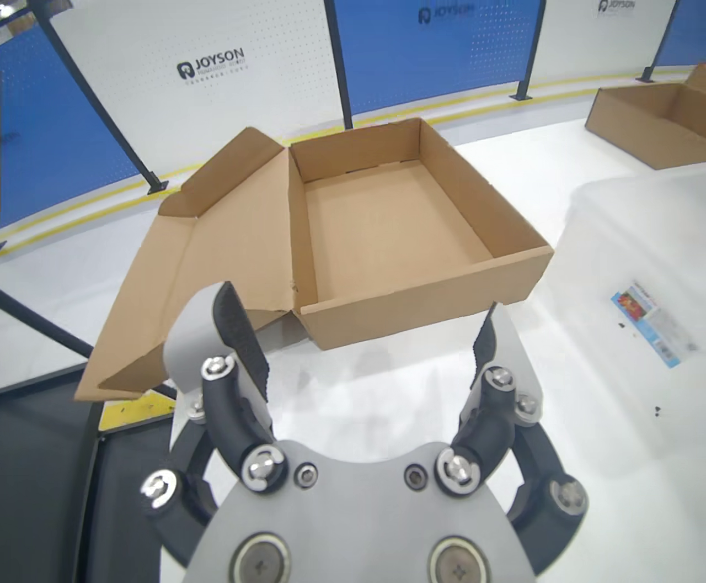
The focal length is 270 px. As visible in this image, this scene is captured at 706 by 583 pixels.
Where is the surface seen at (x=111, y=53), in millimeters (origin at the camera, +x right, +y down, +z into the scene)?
(-1163, -1165, 1130)

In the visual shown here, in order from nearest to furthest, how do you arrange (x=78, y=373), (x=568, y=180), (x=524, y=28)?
(x=568, y=180)
(x=78, y=373)
(x=524, y=28)

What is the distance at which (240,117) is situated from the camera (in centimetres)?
155.0

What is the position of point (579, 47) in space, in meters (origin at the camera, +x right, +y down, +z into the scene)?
(1.783, -1.900, 1.780)

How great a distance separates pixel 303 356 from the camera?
0.258 metres

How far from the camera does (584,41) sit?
5.726 ft

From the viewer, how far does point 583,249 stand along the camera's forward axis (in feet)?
0.732

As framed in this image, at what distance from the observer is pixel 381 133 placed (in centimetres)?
40.6

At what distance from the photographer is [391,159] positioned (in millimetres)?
433

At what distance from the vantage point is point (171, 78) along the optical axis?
1297 millimetres

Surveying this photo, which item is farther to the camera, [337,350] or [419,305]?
[337,350]

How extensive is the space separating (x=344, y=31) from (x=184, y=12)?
821 mm

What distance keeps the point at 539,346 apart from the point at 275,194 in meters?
0.324

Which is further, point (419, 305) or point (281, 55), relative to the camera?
point (281, 55)

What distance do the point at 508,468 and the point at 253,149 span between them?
1.521 ft

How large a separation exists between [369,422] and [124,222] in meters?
1.804

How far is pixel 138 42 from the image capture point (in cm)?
114.3

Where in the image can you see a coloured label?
(653, 329)
